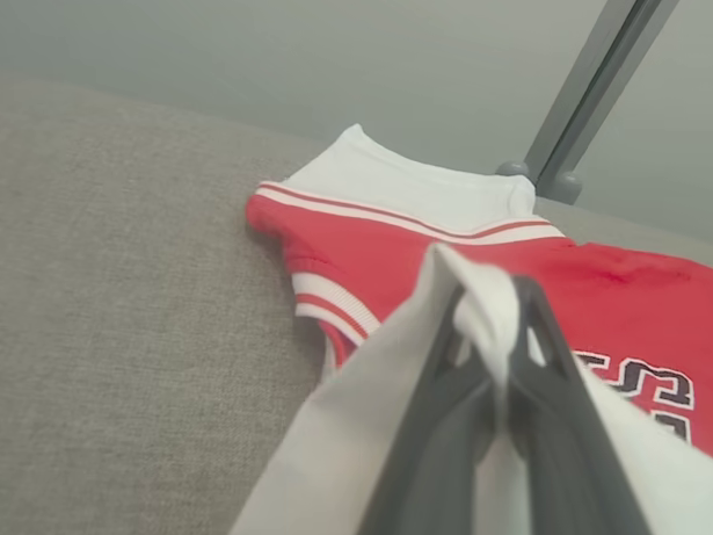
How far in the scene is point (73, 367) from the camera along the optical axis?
195mm

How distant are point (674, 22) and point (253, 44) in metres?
0.41

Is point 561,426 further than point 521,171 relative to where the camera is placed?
No

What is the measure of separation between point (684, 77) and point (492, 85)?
21.4 centimetres

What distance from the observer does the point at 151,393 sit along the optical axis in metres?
0.19

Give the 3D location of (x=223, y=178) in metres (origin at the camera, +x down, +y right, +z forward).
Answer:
(-0.041, -0.060, 0.285)

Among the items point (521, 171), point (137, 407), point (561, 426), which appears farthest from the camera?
point (521, 171)

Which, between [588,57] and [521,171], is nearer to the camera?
[588,57]

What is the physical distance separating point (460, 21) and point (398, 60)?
72 millimetres

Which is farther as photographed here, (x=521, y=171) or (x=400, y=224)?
(x=521, y=171)

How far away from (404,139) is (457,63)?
10.4cm

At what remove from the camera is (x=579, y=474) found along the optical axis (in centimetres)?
6.3

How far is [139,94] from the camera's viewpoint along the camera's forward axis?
0.58 m

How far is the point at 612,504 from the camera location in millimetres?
58

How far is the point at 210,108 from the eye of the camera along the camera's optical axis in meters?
0.60

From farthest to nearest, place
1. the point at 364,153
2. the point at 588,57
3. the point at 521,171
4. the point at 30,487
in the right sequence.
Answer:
the point at 521,171 > the point at 588,57 > the point at 364,153 > the point at 30,487

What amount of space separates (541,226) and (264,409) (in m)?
0.17

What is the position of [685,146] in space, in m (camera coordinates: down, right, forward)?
(-0.140, 0.383, 0.605)

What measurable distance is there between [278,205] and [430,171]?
0.355 feet

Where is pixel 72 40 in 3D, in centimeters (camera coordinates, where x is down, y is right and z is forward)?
(-20.0, -24.4, 55.3)

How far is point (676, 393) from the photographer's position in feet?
0.77

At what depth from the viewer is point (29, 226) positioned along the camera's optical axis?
9.21 inches

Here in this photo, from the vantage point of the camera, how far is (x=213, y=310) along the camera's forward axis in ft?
0.73
